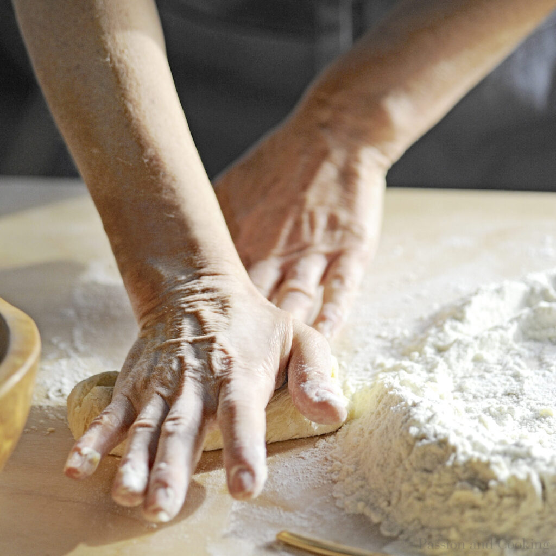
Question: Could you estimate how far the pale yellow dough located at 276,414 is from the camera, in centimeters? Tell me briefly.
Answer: The pale yellow dough located at 276,414 appears at a camera distance of 55.2 centimeters.

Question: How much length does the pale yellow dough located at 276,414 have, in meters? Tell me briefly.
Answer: Measured along its longest side, the pale yellow dough located at 276,414 is about 0.170 meters.

